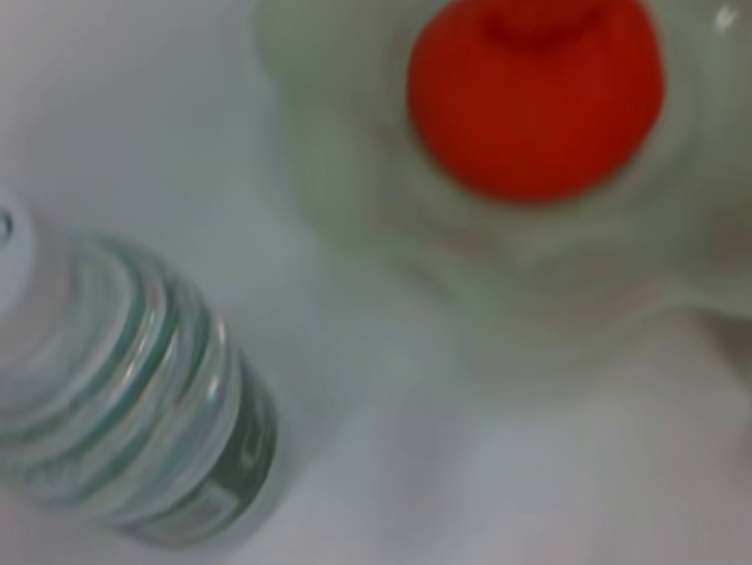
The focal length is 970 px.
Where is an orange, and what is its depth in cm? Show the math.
Position in the image: (536, 92)
Endpoints: (432, 155), (648, 12)
Span in the image = sqrt((648 - 432)^2 + (155 - 12)^2) = 259 px
Physical span: about 8.6 cm
Depth = focal length * physical span / span in the image = 970 * 8.6 / 259 = 32.2 cm
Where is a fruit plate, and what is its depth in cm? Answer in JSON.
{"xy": [330, 183], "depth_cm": 30.8}
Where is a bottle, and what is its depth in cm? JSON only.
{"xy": [74, 391], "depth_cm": 19.2}
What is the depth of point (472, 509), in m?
0.307
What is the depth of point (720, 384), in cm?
31.8
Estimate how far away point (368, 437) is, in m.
0.319
